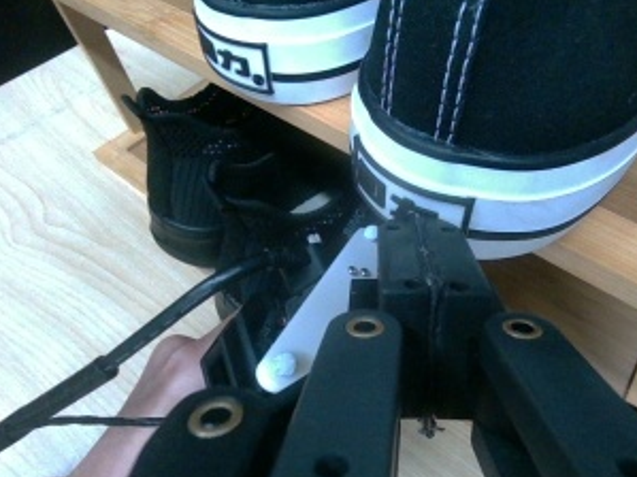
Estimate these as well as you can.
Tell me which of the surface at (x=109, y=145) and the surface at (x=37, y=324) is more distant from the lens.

The surface at (x=109, y=145).

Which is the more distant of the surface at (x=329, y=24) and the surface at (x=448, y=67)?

The surface at (x=329, y=24).

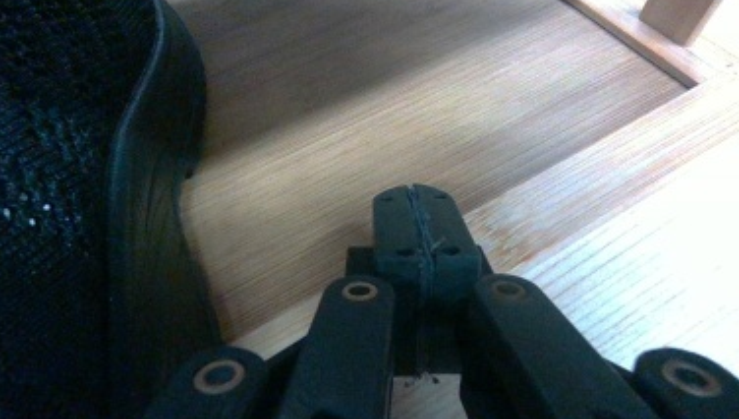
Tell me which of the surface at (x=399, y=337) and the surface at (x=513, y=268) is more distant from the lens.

The surface at (x=513, y=268).

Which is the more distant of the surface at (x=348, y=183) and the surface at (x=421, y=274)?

The surface at (x=348, y=183).

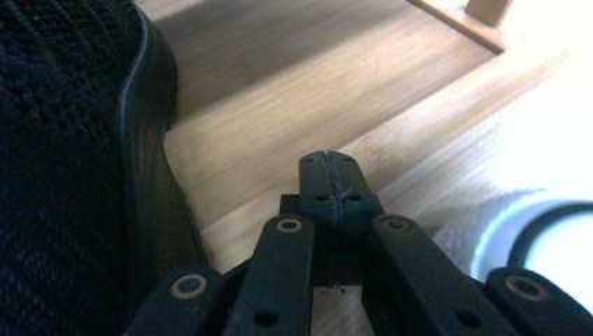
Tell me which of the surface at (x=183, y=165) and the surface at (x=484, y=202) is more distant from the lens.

The surface at (x=183, y=165).

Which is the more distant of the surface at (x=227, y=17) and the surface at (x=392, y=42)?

The surface at (x=227, y=17).

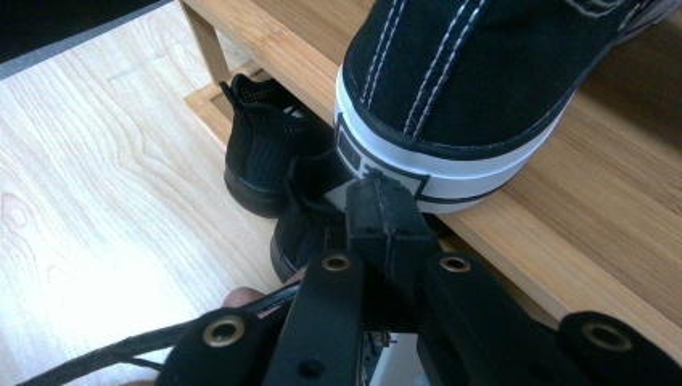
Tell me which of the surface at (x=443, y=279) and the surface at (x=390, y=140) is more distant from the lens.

The surface at (x=390, y=140).

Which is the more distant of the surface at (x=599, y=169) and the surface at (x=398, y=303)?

The surface at (x=599, y=169).

